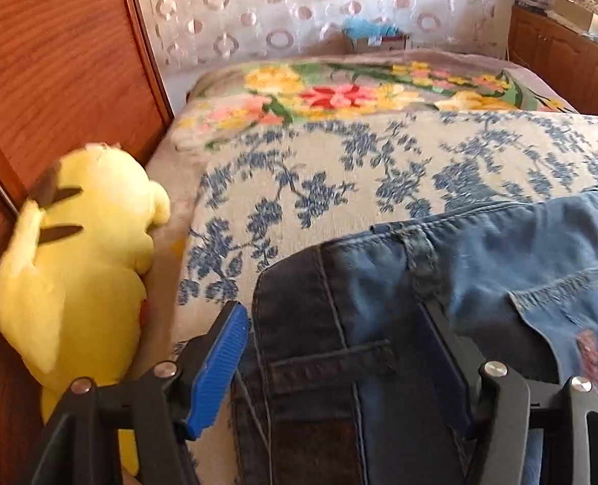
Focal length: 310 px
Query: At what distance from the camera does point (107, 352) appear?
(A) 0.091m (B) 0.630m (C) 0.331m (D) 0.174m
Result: C
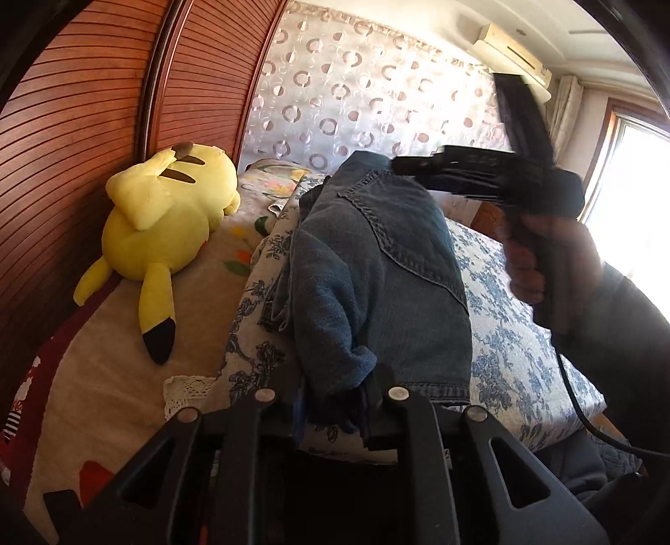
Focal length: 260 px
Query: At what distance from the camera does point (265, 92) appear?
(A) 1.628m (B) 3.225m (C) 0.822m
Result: A
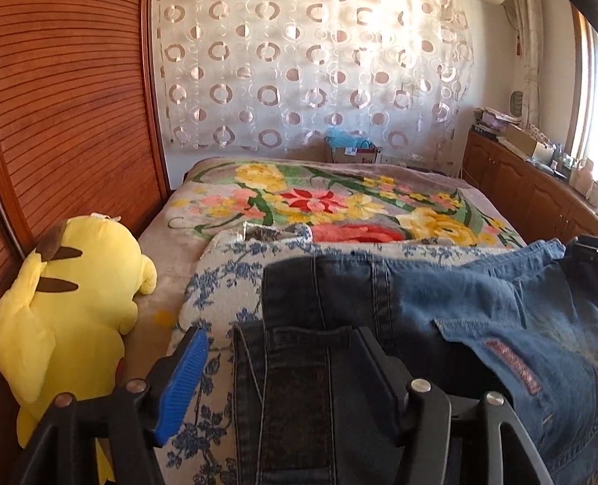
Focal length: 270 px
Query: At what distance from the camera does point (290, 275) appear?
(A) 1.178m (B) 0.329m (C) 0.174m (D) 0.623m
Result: C
